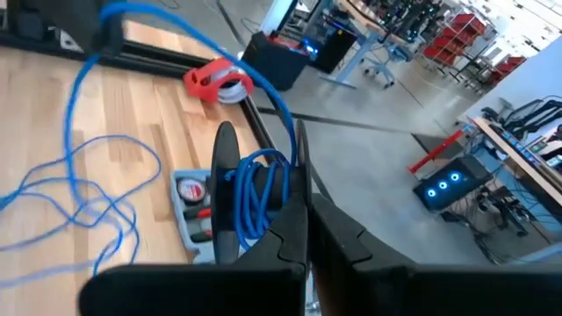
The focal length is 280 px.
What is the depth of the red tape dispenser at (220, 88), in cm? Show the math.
Physical size: about 9.3 cm
Edges: (210, 63), (227, 103)
Size in the image = sqrt((227 - 210)^2 + (103 - 63)^2) = 43 px
Depth = focal length * physical size / size in the image = 280 * 9.3 / 43 = 60.6 cm
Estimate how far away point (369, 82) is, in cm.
417.2
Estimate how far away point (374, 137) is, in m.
2.994
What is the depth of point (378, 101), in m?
3.811
